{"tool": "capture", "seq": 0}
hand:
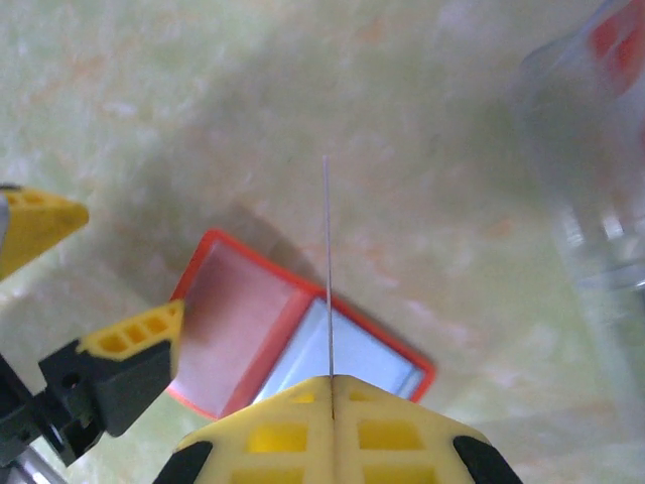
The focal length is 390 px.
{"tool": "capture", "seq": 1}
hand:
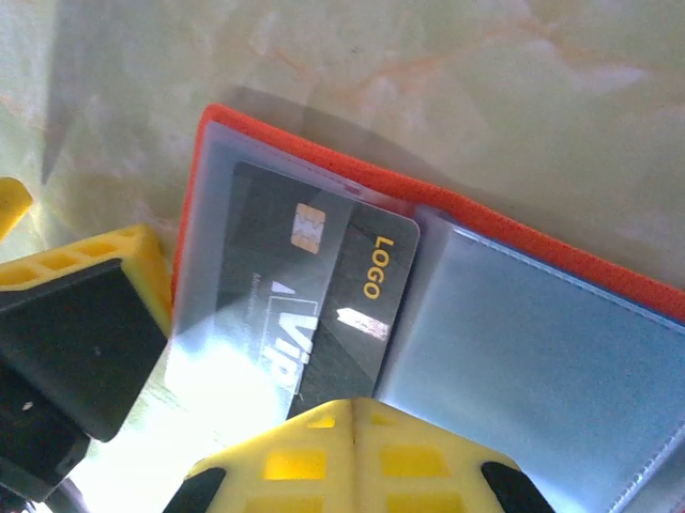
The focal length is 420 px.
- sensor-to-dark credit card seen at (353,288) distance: 10.1 cm
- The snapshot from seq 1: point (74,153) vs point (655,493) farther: point (74,153)
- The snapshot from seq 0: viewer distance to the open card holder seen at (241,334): 23.4 cm
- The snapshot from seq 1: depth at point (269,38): 11.5 cm
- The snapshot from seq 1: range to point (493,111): 8.9 cm
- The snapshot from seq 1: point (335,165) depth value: 10.3 cm
